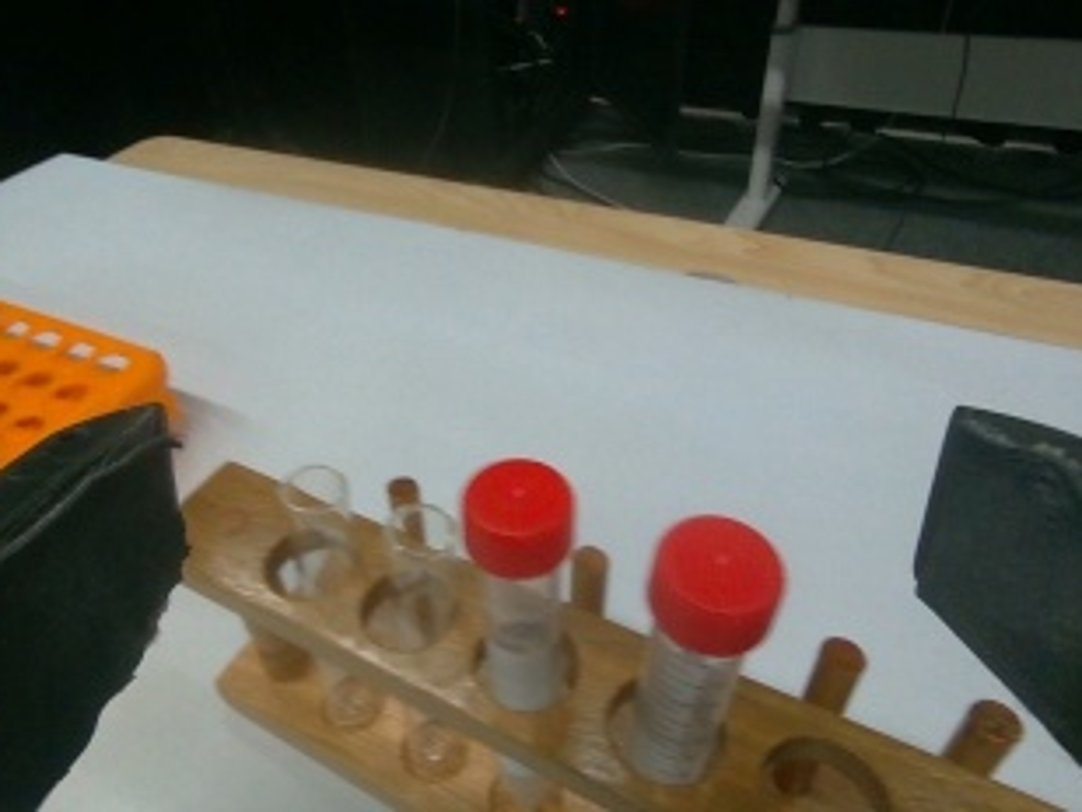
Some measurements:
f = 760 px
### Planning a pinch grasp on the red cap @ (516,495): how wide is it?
0.7 in.

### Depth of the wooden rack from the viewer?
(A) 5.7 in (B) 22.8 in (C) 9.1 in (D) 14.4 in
A

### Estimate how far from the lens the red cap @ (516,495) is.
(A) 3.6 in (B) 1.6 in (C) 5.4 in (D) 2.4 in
C

